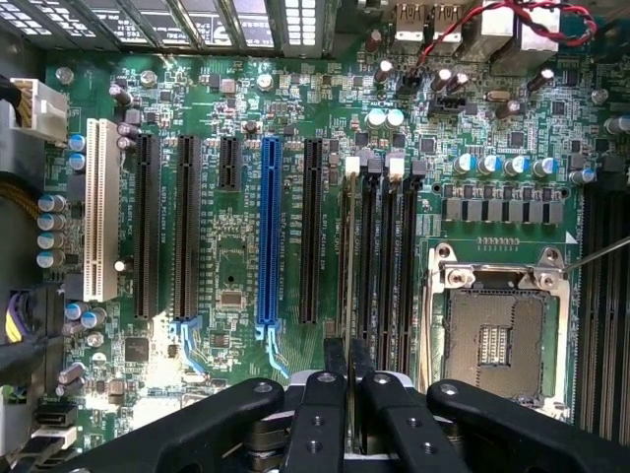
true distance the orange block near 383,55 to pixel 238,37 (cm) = Not in view.
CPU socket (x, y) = 493,341
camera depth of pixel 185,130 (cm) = 19.3
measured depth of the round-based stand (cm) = Not in frame.
